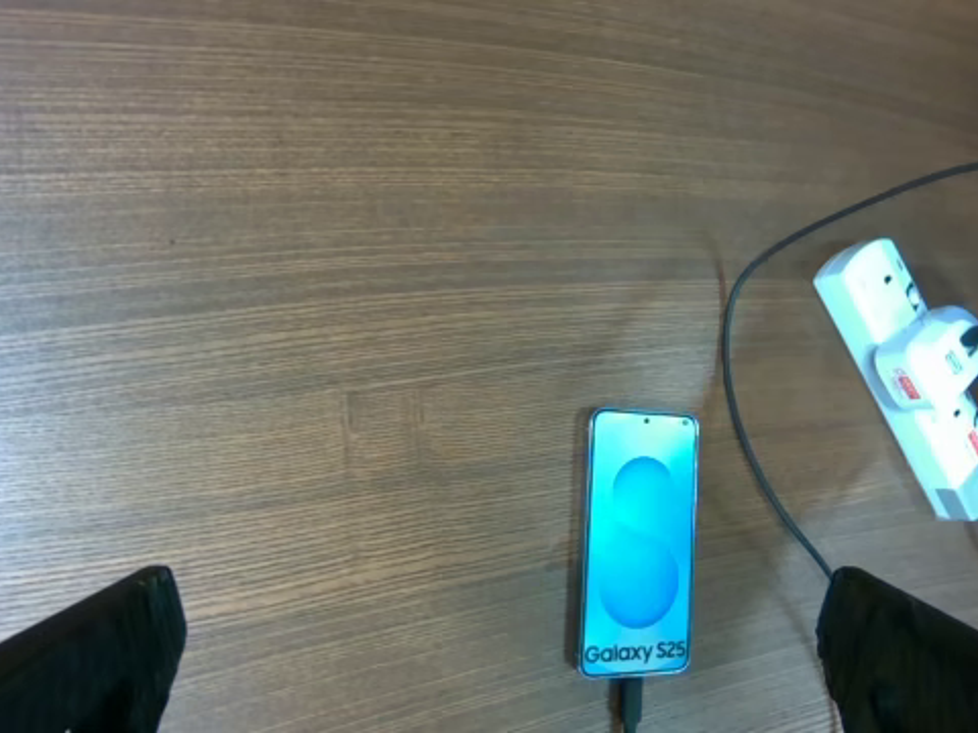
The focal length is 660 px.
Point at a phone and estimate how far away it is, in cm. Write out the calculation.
Position in the image: (640, 518)
Edge pixels: (632, 675), (645, 412)
Apparent size = √((645 − 632)² + (675 − 412)²) = 263 px
True size ≈ 14.3 cm
Distance = focal length × true size ÷ apparent size = 660 × 14.3 ÷ 263 = 35.9 cm
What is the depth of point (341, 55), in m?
0.336
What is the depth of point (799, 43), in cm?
45.3
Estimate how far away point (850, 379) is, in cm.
44.6
